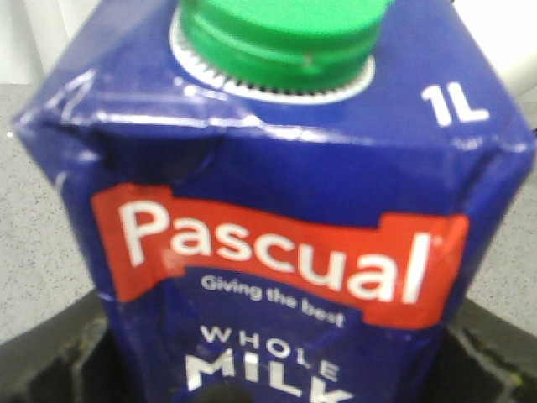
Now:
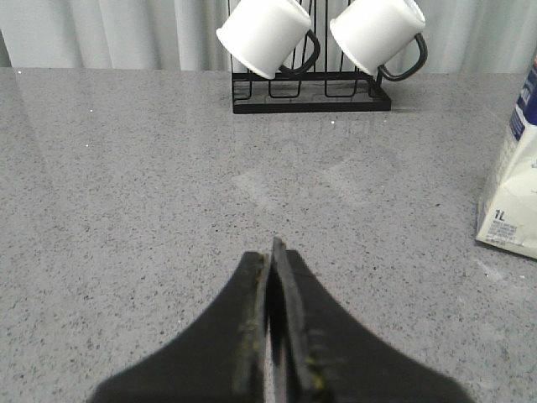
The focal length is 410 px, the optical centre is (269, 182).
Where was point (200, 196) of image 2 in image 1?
out of view
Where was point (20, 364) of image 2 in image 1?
out of view
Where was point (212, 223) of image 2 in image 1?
out of view
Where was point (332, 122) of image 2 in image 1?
hidden
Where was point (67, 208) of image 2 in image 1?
out of view
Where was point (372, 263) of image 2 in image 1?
out of view
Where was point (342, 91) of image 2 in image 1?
hidden
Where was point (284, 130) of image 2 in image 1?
hidden
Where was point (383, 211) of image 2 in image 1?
out of view
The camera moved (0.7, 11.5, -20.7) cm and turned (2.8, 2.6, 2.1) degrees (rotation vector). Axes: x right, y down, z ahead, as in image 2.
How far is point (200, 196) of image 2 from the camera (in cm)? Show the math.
Same point in image 1: out of view, so can't triangulate
Depth ≈ 41.3 cm
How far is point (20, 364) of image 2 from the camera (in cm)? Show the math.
Same point in image 1: out of view, so can't triangulate
Depth ≈ 25.8 cm
